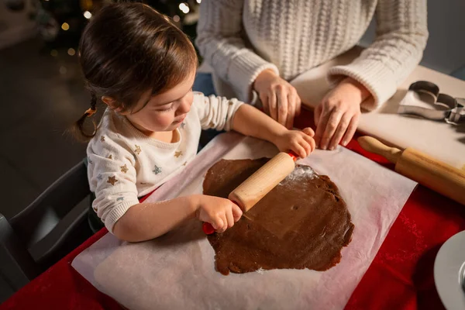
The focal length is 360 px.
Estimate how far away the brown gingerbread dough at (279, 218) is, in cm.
66.7
